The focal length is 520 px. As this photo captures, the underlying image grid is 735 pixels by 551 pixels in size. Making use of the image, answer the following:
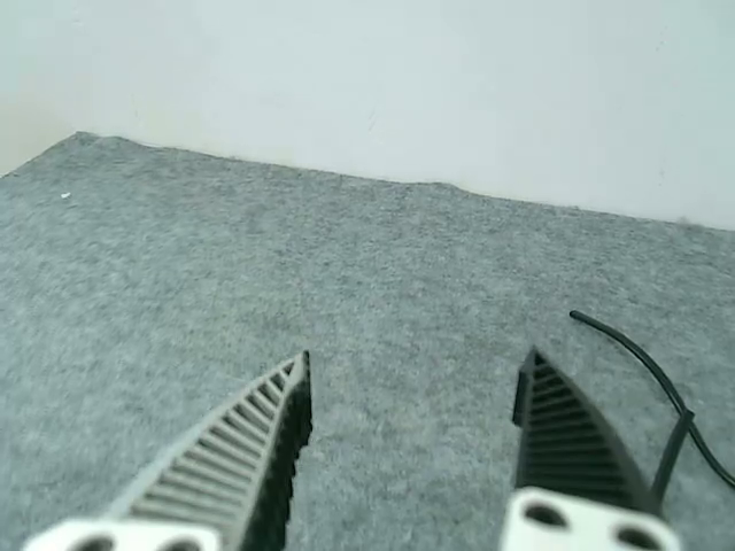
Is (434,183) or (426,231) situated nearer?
(426,231)

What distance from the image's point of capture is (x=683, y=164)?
0.363 m

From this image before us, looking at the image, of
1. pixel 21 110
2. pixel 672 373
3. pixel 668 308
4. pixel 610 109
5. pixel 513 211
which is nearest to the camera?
pixel 672 373

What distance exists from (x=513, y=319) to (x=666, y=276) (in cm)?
11.2

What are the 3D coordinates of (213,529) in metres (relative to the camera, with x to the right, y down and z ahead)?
(-0.022, 0.036, 0.075)

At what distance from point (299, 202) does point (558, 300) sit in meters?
0.212

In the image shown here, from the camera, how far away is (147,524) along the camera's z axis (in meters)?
0.074

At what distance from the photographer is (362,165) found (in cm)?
44.0

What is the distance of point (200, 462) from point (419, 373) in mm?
204

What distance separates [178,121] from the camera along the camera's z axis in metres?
0.469

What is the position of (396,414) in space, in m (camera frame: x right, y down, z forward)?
(0.016, 0.070, 0.263)

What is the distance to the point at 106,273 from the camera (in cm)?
35.7

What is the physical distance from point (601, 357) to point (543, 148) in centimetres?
17.1

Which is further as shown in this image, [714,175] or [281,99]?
[281,99]

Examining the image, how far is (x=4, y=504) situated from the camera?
230 mm

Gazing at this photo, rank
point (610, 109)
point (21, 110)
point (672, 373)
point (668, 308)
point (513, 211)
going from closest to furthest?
point (672, 373) → point (668, 308) → point (610, 109) → point (513, 211) → point (21, 110)

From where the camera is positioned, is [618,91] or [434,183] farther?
[434,183]

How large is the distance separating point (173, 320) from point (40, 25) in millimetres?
330

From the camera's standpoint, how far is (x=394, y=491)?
0.759ft

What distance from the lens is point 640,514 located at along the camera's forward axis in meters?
0.075

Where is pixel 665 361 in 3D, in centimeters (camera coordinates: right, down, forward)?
(16.4, 4.6, 28.5)

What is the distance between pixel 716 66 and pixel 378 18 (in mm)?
218

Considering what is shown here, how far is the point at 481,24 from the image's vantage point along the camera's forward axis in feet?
1.134
